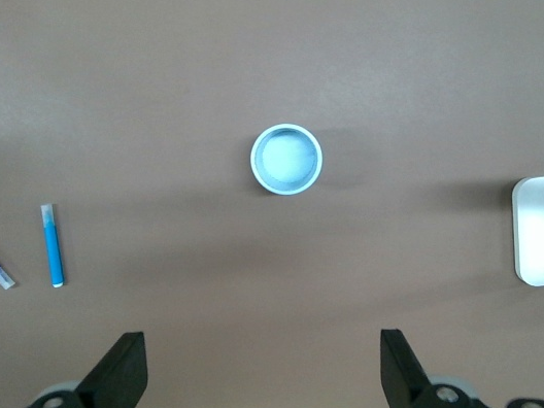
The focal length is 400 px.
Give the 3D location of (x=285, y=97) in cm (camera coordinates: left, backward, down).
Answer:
(-2.1, -58.1, -15.7)

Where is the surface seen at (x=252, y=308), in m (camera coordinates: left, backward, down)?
(0.030, -0.641, 0.166)

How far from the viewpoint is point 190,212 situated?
2.035 ft

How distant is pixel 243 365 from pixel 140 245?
255 mm

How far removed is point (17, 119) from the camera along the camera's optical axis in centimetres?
61.2

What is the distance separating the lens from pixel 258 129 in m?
0.59

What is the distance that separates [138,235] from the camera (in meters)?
0.63

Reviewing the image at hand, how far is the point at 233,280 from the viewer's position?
635 millimetres

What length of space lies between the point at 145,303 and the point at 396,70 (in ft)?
1.73

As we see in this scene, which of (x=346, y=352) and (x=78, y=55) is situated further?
(x=346, y=352)

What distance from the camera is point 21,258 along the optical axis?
2.133 ft

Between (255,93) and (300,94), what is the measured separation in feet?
0.22

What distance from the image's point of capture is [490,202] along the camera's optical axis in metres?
0.59

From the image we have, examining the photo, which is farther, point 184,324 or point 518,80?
point 184,324

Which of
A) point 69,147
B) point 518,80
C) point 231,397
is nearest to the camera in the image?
point 518,80

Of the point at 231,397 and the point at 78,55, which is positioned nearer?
the point at 78,55

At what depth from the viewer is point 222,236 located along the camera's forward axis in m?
0.62

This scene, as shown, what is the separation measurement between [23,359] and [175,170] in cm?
41.3

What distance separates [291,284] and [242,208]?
0.467 ft

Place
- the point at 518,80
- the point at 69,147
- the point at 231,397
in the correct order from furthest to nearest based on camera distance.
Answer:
the point at 231,397 > the point at 69,147 > the point at 518,80

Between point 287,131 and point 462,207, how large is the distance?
289 mm

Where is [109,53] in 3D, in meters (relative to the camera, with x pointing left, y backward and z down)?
(0.238, -0.586, -0.222)

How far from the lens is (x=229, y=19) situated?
1.861ft
